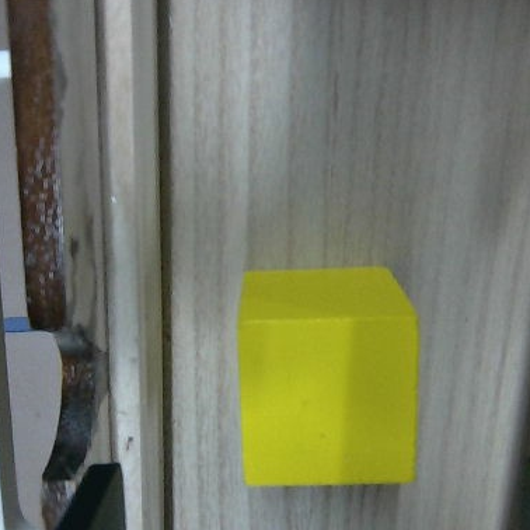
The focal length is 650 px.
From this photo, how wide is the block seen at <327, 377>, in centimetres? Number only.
4.9
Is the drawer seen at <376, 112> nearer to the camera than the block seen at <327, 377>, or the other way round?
block
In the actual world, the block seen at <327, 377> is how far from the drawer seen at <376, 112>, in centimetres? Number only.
8.6
